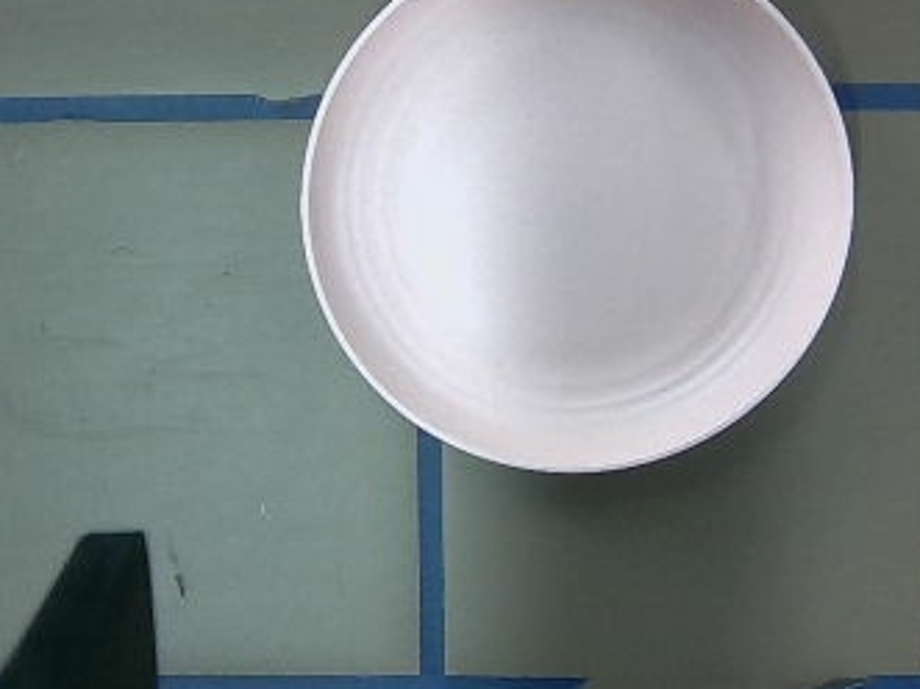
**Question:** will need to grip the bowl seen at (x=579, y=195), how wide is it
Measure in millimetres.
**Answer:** It measures about 197 mm.

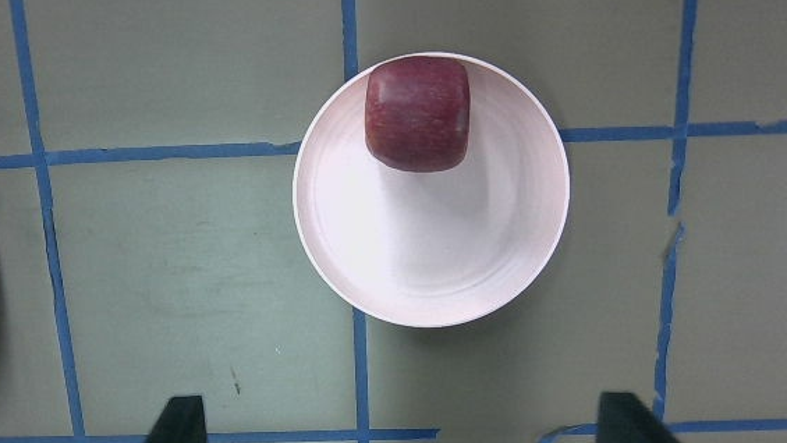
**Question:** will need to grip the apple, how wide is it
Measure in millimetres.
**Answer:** It measures about 64 mm.

